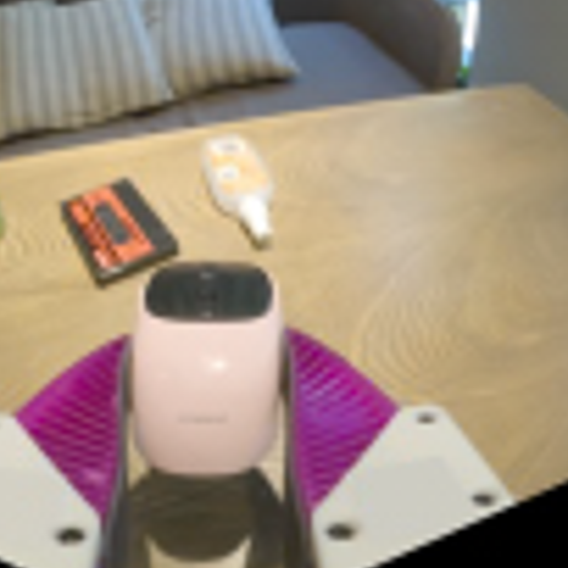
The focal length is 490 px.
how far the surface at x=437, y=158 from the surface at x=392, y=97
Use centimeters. Close to 61.2 cm.
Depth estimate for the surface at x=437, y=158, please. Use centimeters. Maybe 53.5 cm.
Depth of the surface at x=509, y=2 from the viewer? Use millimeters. 1036 mm, roughly.
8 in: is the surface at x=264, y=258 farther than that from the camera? yes
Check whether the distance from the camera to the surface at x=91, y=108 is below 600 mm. no
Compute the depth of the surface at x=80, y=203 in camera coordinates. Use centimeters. Looks like 44.3 cm.
